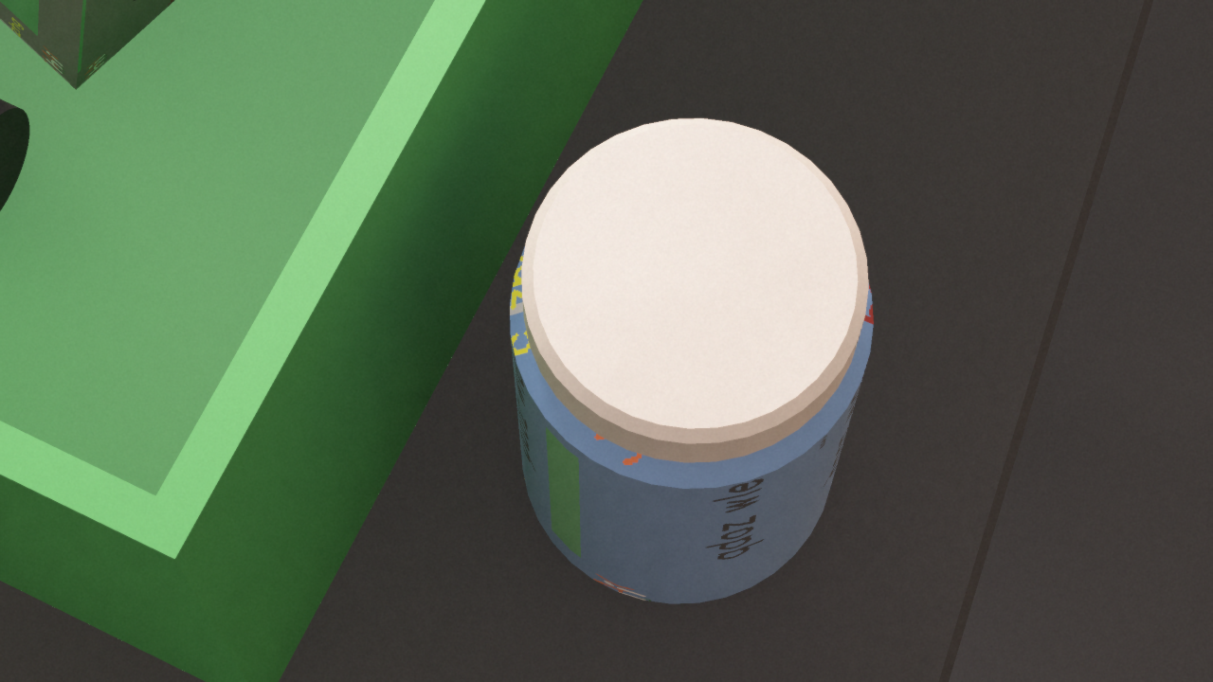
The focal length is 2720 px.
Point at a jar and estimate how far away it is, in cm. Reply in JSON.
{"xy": [687, 356], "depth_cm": 45.0}
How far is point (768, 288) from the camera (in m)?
0.454
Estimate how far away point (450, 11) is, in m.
0.459
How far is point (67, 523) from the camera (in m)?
0.445
